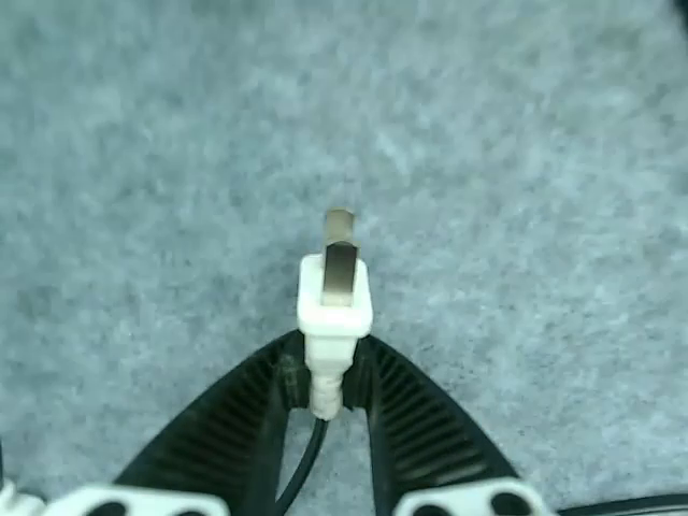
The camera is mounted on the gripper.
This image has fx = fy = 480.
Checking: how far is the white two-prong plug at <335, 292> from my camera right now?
0.093 m
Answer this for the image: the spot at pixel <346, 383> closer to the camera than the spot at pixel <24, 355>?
yes
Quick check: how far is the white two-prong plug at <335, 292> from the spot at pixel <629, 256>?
0.078 m
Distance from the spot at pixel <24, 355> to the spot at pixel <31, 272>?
0.027 m
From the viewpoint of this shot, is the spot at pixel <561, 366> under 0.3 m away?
yes
